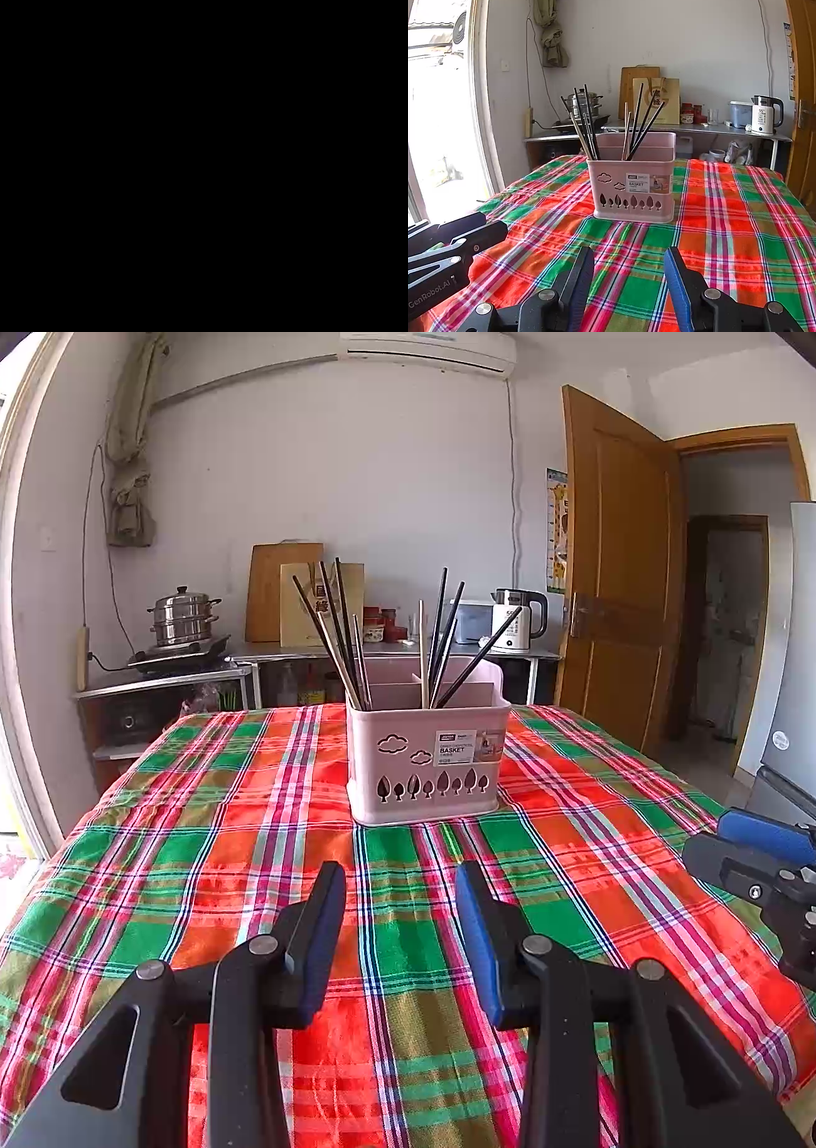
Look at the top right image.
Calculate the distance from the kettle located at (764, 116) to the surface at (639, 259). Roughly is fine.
roughly 47in
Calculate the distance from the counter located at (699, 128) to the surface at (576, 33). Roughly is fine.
roughly 53in
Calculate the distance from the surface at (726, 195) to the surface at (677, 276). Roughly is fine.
roughly 16in
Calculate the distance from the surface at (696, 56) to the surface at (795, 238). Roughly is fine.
roughly 61in
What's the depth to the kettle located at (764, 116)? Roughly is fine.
roughly 39in
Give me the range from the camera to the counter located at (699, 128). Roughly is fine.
roughly 50in
